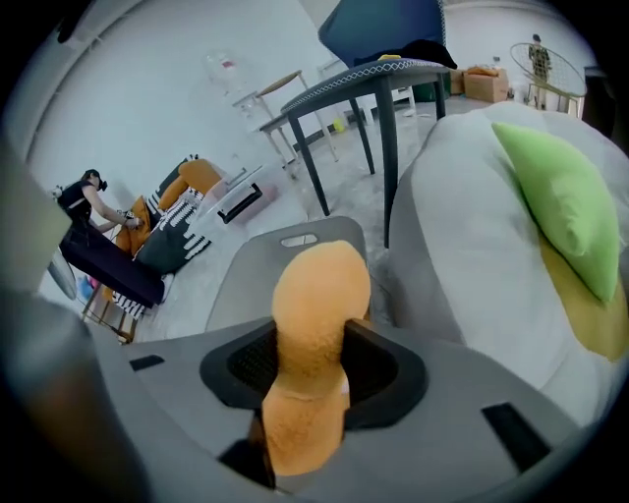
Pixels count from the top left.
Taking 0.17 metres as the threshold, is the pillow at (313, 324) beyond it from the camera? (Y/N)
N
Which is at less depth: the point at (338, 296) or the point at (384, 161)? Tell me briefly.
The point at (338, 296), it seems.
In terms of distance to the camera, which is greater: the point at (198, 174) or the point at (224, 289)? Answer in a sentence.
I'd go with the point at (198, 174).
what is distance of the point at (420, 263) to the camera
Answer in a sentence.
The depth is 0.174 metres.
